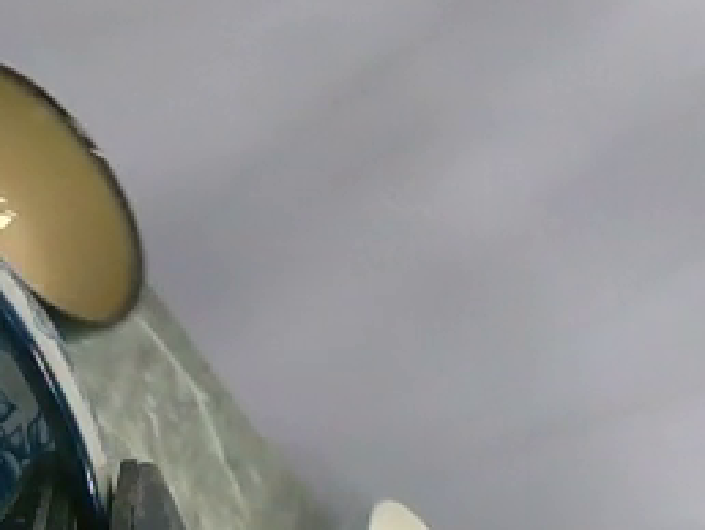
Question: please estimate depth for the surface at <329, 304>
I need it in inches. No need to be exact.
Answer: 25 inches

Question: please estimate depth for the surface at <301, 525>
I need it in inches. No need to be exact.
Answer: 24 inches

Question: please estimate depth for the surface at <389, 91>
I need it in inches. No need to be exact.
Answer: 23 inches

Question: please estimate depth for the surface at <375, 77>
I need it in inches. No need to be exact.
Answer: 23 inches

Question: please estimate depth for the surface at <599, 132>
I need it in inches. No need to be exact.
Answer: 23 inches

